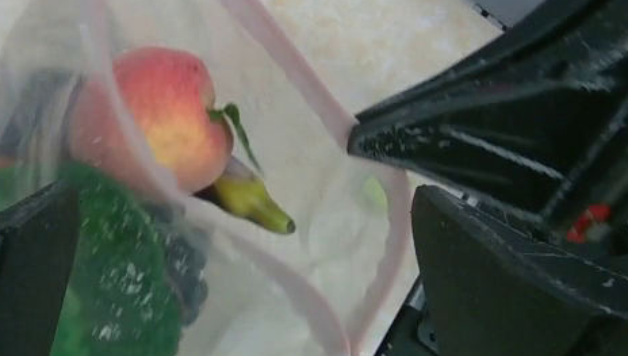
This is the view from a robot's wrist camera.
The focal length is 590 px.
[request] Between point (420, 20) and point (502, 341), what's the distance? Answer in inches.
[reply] Approximately 22.1 inches.
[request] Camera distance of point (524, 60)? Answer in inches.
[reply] Its depth is about 8.5 inches.
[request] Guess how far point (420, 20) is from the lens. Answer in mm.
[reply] 625 millimeters.
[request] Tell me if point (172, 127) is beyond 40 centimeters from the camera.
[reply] nope
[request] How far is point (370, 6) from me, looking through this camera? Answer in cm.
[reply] Roughly 60.7 centimeters.
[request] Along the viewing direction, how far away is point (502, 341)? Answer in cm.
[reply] Roughly 10.3 centimeters.
